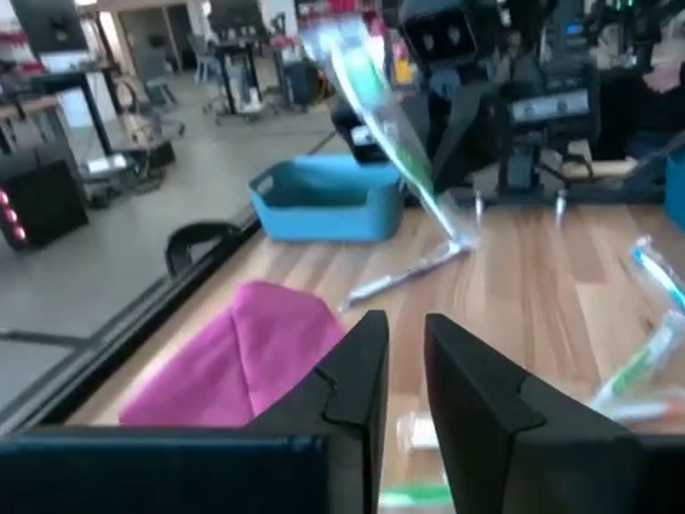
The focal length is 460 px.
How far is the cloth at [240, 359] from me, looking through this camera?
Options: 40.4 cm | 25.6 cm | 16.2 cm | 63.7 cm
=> 40.4 cm
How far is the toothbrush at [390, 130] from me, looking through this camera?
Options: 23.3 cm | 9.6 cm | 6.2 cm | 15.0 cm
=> 23.3 cm
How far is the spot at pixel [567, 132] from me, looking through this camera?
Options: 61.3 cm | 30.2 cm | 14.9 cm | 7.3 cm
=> 30.2 cm
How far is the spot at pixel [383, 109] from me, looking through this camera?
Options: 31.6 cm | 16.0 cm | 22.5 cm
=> 22.5 cm
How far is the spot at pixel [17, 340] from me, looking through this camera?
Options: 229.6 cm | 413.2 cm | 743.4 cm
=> 229.6 cm
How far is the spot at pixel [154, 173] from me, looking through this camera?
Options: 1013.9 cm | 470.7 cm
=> 470.7 cm
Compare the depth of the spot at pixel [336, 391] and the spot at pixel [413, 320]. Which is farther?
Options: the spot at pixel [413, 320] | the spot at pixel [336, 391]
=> the spot at pixel [413, 320]
